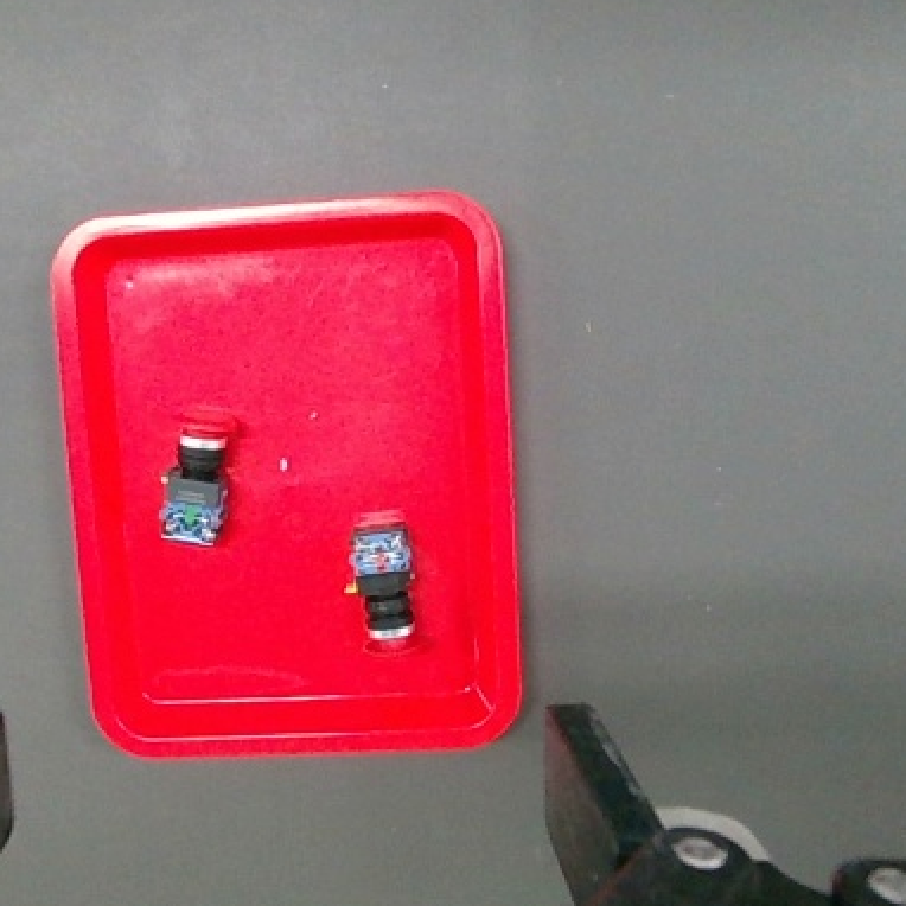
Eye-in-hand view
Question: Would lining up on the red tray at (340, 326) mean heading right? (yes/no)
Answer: yes

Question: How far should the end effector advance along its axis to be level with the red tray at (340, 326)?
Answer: 40.7 cm

